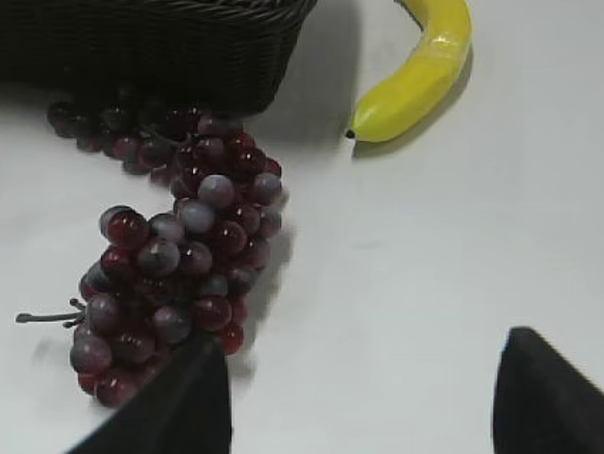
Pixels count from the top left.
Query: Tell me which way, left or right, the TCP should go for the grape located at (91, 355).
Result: Hmm, left.
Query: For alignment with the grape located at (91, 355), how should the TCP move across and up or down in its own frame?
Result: It's 12.1cm left and 10.3cm down.
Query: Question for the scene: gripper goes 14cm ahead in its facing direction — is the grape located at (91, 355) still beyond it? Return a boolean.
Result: true
